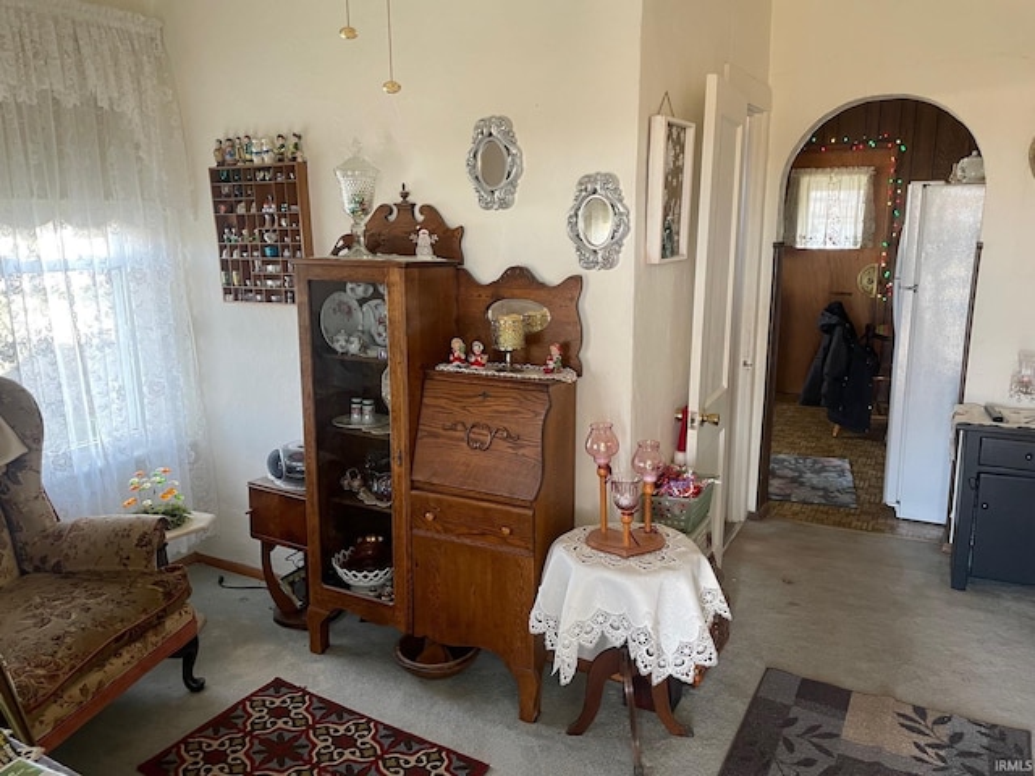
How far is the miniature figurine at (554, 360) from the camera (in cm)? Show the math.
Endpoints: (553, 344), (553, 373)
Actual span ~ 9.8 cm
Span in the image = 373 - 344 = 29 px
Focal length ~ 810 px
Distance = focal length * actual span / span in the image = 810 * 9.8 / 29 = 273.7 cm
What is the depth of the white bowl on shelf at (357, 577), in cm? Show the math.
Endpoints: (331, 558), (390, 587)
Actual span ~ 23.9 cm
Span in the image = sqrt((390 - 331)**2 + (587 - 558)**2) = 66 px
Distance = focal length * actual span / span in the image = 810 * 23.9 / 66 = 293.3 cm
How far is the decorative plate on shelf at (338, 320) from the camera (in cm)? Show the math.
Endpoints: (338, 290), (338, 350)
Actual span ~ 21.2 cm
Span in the image = 350 - 290 = 60 px
Distance = focal length * actual span / span in the image = 810 * 21.2 / 60 = 286.2 cm
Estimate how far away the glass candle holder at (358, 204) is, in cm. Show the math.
Endpoints: (355, 152), (355, 257)
Actual span ~ 37.7 cm
Span in the image = 257 - 152 = 105 px
Distance = focal length * actual span / span in the image = 810 * 37.7 / 105 = 290.8 cm
